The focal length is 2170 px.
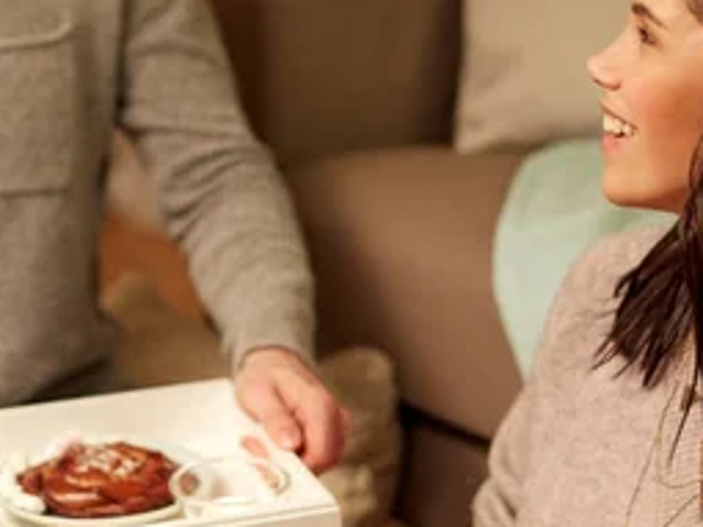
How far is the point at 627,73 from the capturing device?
1.24m

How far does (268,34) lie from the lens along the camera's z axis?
2.31 metres

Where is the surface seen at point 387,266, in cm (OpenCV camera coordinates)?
(4, 0, 216)

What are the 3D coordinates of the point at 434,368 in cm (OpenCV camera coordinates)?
(8, 10, 211)

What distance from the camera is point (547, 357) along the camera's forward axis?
55.6 inches

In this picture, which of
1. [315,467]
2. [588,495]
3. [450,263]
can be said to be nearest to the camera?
[588,495]

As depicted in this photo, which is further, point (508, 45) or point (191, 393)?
point (508, 45)

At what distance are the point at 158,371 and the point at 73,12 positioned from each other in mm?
390

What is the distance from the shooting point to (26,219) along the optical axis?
1.77 meters

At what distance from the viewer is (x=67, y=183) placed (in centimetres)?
180

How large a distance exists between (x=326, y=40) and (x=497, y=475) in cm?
97

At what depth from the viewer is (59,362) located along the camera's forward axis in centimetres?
180

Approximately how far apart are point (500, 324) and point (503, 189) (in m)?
0.23

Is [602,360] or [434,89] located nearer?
[602,360]

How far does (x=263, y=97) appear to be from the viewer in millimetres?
2328

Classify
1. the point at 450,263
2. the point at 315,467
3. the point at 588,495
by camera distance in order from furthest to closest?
the point at 450,263
the point at 315,467
the point at 588,495

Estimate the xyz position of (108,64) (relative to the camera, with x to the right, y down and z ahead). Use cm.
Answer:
(-21, -17, 185)

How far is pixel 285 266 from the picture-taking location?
5.83ft

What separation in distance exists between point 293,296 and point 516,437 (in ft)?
1.13

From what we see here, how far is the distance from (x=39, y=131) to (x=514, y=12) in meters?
0.72

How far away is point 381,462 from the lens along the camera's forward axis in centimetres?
207

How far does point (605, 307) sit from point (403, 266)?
75cm

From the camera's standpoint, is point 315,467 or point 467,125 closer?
point 315,467
